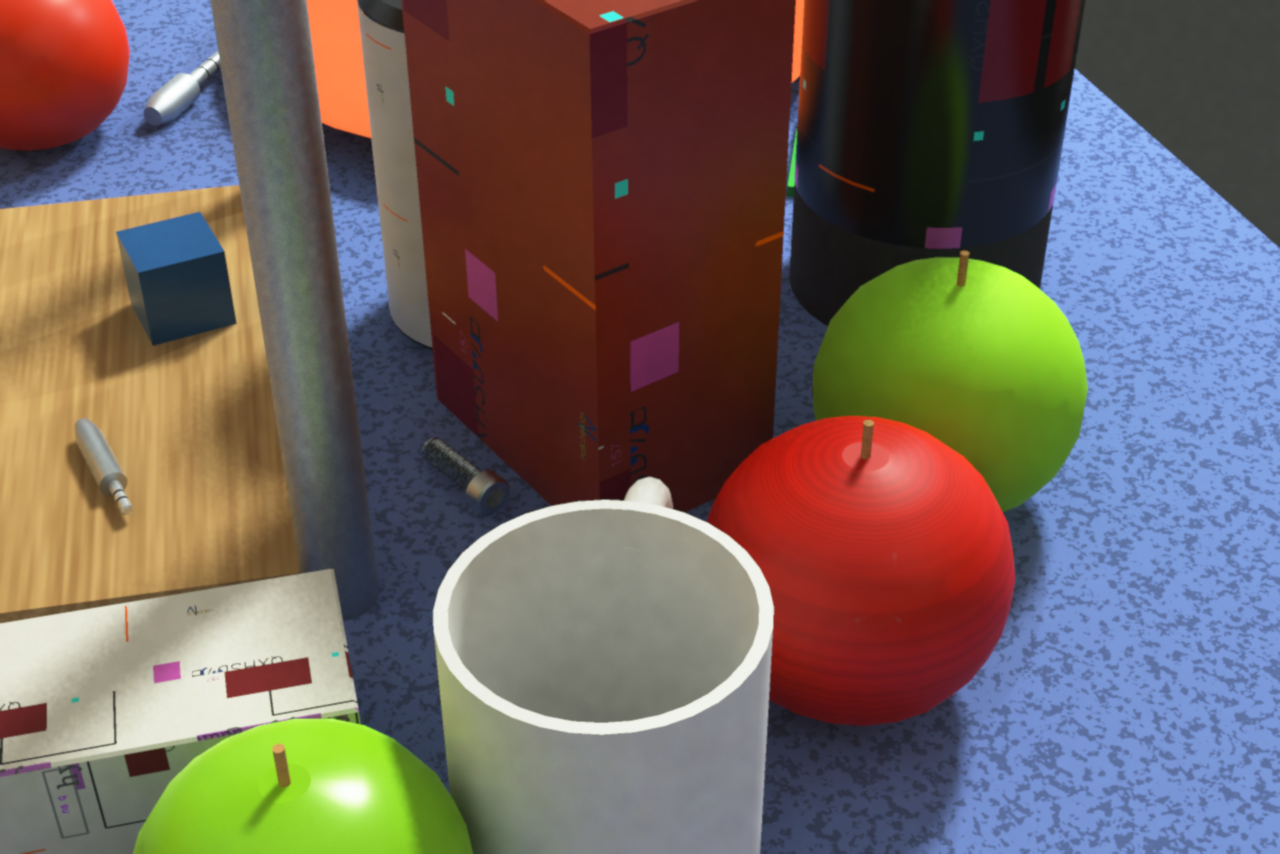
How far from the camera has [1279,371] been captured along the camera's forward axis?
593 mm

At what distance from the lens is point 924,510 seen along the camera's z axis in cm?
42.8

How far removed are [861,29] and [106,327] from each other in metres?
0.264

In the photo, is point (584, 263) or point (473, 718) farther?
point (584, 263)

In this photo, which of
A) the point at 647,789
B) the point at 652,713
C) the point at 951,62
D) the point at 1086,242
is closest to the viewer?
the point at 647,789

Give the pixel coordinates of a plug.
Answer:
(179, 93)

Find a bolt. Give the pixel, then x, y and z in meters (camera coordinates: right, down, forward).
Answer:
(468, 477), at (-0.051, 0.015, 0.535)

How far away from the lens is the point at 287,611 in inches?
17.50

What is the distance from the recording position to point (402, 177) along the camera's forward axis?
1.842 feet

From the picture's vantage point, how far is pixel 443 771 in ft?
1.494

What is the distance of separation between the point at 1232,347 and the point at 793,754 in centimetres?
24.1

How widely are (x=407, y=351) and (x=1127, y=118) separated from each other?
322mm

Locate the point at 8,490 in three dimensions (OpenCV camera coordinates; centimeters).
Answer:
(-18.5, 1.9, 52.9)

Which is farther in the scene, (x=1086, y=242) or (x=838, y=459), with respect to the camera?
(x=1086, y=242)

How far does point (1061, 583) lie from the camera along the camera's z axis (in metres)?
0.511

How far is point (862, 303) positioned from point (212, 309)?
0.219m

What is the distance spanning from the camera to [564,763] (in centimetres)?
36.2

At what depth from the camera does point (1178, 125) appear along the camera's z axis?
205.0 cm

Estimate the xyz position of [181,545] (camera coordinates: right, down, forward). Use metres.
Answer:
(-0.130, 0.033, 0.509)
